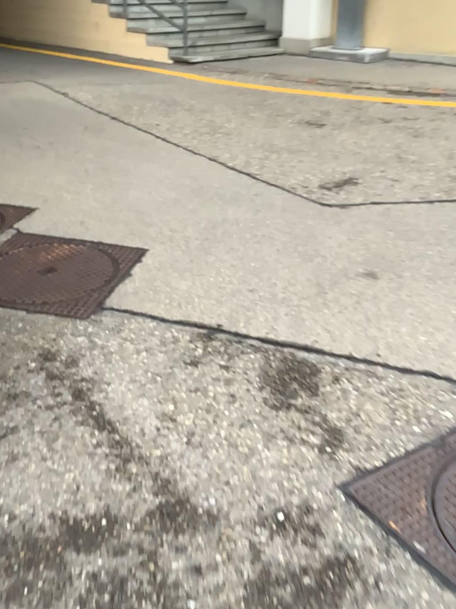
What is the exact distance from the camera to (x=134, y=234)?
362cm

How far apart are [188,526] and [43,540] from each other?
0.37 m

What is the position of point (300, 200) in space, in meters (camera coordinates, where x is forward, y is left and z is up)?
(4.17, -0.42, 0.60)

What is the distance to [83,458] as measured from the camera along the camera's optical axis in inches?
83.6

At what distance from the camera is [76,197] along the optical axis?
407cm

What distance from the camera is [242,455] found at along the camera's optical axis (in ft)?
7.07

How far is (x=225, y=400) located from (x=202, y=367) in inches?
8.6

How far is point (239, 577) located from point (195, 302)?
1407 millimetres

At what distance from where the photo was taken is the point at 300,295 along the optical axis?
3.07 meters

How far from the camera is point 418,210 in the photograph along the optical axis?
4068mm

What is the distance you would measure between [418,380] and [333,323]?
455 millimetres

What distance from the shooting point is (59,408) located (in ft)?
7.70

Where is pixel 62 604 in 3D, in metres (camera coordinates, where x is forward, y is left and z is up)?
(1.67, 0.38, -0.68)

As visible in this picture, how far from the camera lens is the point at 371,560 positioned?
5.94ft

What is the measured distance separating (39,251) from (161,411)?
1381mm

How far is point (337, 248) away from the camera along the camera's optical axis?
11.7ft

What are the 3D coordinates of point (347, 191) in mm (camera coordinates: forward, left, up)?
(4348, -722, 686)

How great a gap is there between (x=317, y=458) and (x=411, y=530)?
352mm
